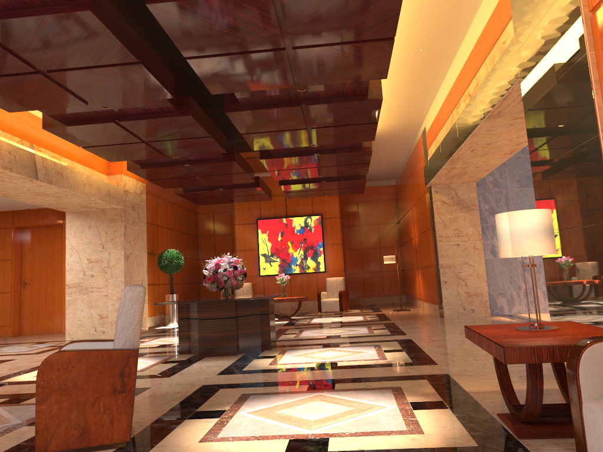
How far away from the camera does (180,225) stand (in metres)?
16.3

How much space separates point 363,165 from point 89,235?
20.2 ft

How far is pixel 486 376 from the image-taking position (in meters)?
4.54

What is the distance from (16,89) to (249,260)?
10365mm

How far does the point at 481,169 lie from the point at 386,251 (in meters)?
8.39

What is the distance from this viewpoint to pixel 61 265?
1307cm

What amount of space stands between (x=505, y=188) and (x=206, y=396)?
8.44 meters

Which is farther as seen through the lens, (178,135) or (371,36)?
(178,135)

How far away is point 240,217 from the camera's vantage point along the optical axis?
52.3 ft

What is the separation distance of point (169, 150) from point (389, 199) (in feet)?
33.9

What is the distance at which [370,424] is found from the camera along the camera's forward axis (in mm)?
3292

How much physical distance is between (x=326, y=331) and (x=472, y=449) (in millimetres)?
6829

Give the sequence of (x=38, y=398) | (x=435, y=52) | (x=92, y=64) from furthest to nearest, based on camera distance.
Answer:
(x=435, y=52)
(x=92, y=64)
(x=38, y=398)

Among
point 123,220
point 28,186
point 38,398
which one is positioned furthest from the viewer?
point 123,220

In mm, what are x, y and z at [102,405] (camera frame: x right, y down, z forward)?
(-1179, 1184, 3087)

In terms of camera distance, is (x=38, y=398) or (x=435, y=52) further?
(x=435, y=52)

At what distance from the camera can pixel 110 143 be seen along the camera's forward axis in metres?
8.36

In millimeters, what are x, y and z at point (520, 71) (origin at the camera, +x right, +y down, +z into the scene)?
(2097, -1282, 5003)

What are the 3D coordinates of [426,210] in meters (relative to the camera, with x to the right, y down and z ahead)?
(2.75, 0.13, 11.46)

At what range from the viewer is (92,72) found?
5.63 meters

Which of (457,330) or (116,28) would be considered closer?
(116,28)

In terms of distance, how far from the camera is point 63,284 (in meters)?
12.7

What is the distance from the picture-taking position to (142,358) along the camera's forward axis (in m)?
7.16
